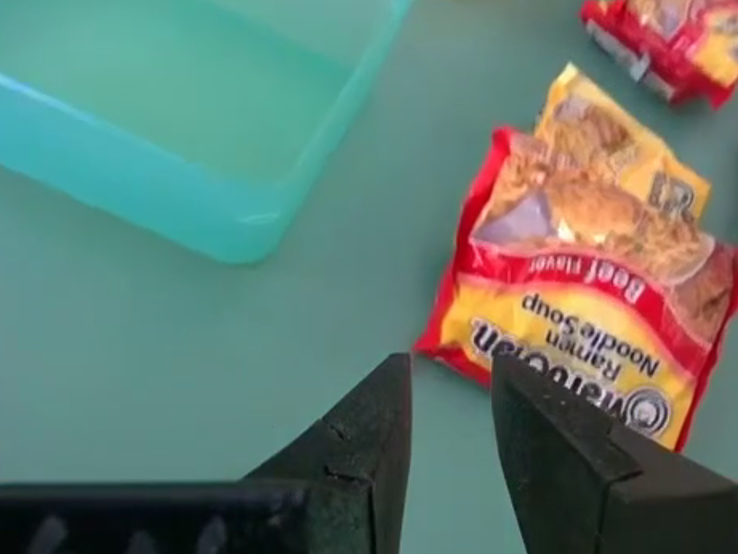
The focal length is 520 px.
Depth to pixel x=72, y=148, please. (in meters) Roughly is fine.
0.20 m.

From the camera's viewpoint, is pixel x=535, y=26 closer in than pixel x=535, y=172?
Nope.

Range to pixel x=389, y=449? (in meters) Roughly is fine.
0.07 m.

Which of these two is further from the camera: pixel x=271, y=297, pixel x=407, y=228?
Pixel x=407, y=228.

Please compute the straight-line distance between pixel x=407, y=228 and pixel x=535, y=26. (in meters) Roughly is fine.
0.24 m.

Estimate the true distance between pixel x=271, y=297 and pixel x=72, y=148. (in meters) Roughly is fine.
0.09 m.

